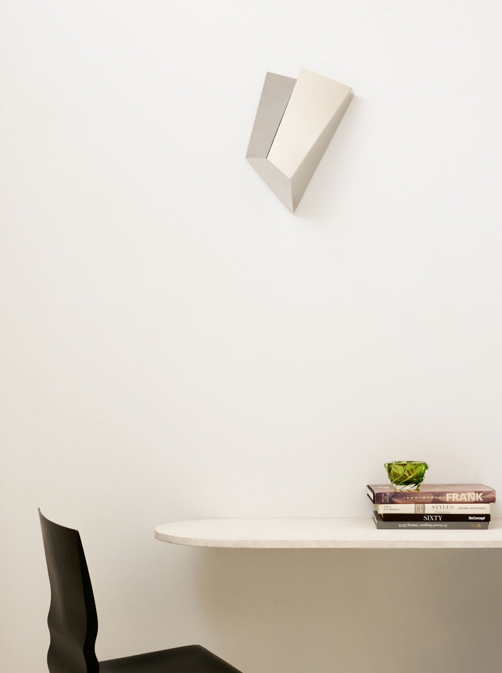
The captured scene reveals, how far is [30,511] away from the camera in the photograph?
59.9 inches

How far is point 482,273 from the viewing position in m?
1.49

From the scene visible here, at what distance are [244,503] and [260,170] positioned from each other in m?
0.99

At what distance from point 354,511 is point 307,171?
100cm

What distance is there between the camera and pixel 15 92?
5.15 feet

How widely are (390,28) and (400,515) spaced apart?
139 centimetres

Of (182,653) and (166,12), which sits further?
(166,12)

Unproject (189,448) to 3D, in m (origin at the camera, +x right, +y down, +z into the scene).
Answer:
(-0.18, 0.33, 1.50)

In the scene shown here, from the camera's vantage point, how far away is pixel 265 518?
147 centimetres

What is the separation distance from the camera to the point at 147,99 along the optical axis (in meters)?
1.55

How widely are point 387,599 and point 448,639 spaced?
0.64 feet

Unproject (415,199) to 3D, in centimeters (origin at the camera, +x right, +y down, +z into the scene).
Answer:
(49, -41, 151)

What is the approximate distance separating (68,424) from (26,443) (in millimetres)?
141

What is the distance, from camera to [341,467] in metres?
1.48

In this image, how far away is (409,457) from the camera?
1.46 metres

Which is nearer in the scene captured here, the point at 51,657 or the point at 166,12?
the point at 51,657

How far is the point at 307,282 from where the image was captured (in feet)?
4.95

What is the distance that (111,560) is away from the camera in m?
1.49

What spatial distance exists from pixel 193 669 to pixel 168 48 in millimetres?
1705

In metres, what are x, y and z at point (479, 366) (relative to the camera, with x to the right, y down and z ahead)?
(0.67, 0.09, 1.47)

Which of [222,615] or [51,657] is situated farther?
[222,615]
